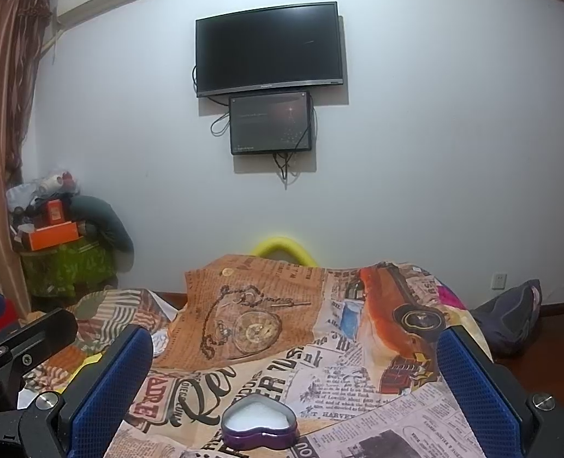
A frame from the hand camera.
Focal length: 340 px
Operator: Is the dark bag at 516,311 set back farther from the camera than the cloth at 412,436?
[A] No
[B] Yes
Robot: [B]
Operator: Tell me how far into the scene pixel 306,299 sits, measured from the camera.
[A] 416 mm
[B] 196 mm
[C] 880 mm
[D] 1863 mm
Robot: [C]
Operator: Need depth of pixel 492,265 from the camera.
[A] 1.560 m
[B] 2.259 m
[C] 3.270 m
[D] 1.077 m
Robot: [A]
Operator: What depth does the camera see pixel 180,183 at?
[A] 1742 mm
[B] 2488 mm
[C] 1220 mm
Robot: [A]
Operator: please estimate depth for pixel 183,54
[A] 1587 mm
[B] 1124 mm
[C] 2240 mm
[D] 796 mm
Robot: [A]
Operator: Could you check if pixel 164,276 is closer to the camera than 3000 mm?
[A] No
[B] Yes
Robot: [B]
